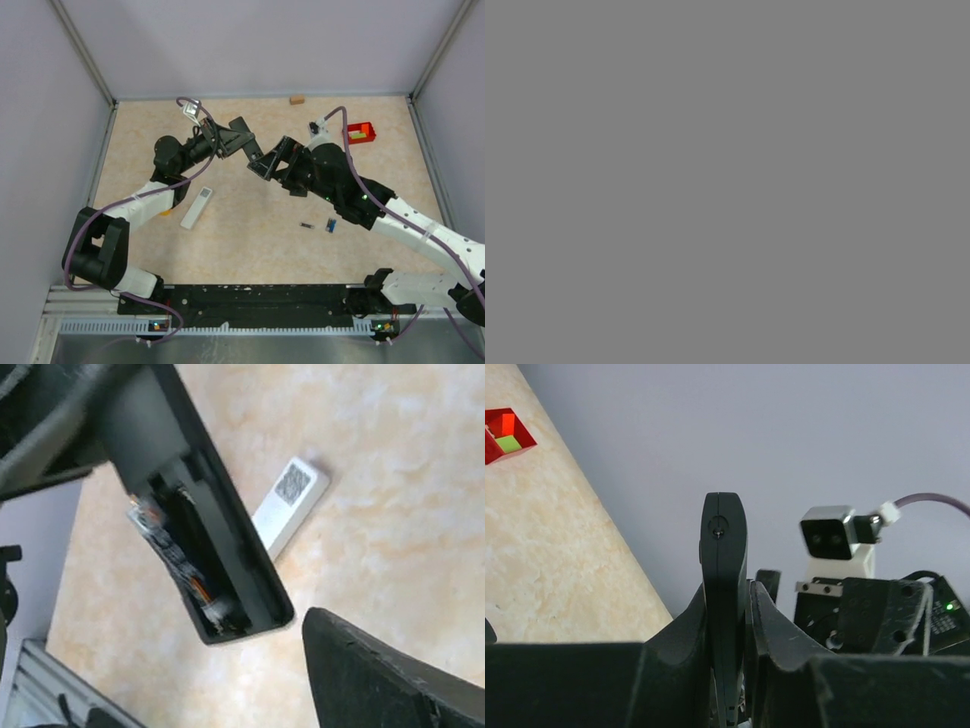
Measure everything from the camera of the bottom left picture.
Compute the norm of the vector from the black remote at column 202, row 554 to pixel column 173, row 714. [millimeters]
431 mm
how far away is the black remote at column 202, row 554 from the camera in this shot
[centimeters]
15.8 cm
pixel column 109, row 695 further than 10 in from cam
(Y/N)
Y
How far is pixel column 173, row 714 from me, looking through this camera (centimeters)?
54.9 cm
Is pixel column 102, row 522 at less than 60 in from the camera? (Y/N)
Y
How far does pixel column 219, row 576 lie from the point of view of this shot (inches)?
6.2 in
